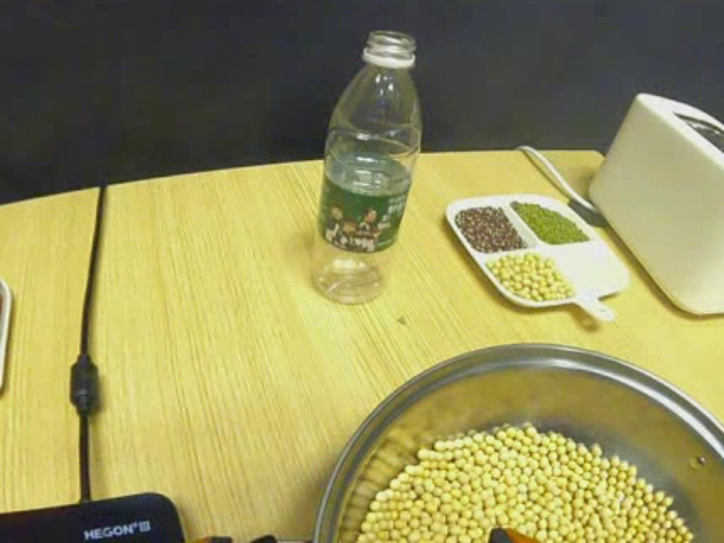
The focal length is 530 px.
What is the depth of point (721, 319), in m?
0.444
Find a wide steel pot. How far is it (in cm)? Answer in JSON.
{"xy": [572, 392], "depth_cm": 31.0}
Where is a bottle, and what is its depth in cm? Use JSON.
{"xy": [370, 155], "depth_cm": 31.4}
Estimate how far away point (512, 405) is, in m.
0.317
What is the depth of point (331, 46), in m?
0.480
